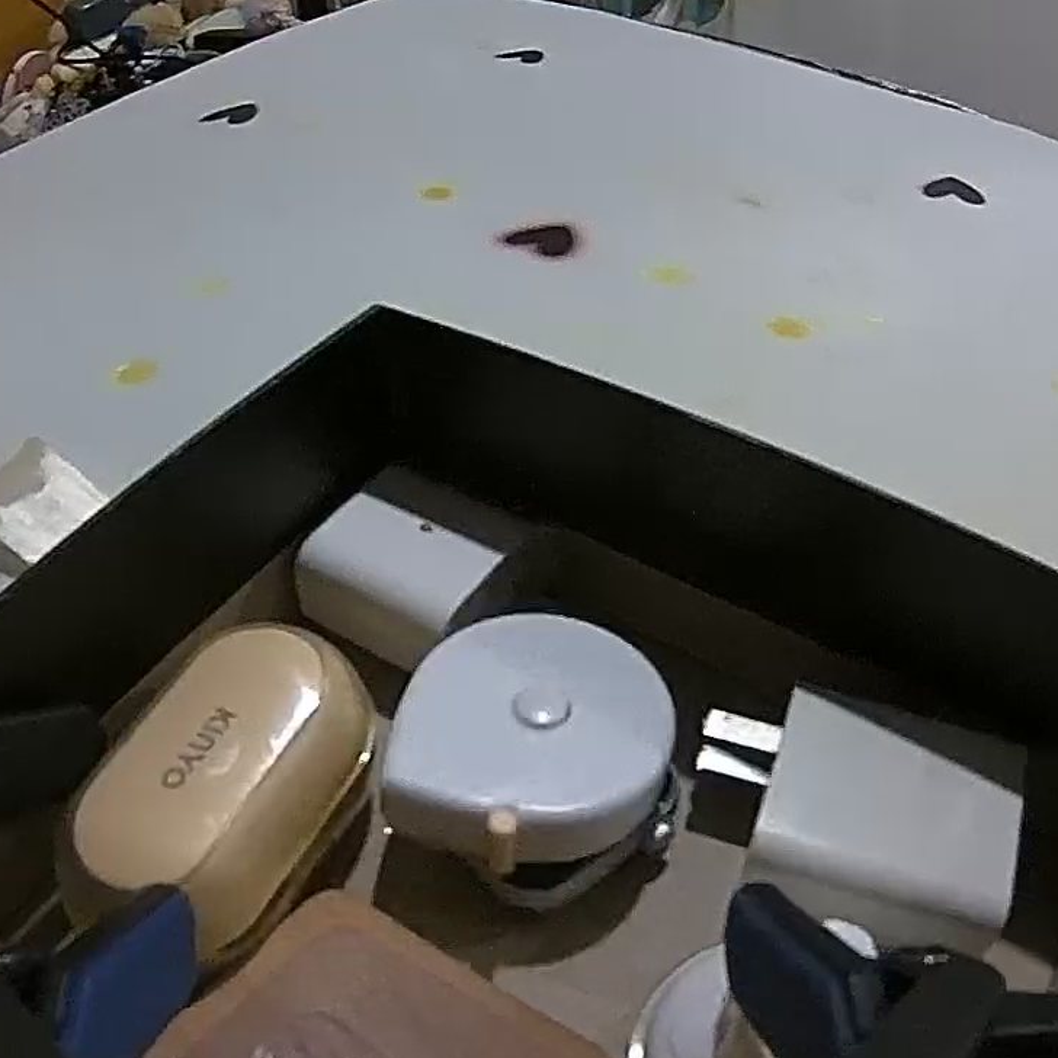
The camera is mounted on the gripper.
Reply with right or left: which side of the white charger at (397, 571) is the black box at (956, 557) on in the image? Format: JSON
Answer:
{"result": "right"}
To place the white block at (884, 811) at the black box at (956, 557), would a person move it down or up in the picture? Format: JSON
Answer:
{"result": "up"}
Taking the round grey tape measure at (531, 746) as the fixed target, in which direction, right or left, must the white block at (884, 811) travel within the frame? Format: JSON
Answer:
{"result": "left"}
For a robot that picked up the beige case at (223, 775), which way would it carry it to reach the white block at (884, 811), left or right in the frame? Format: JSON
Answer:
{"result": "right"}
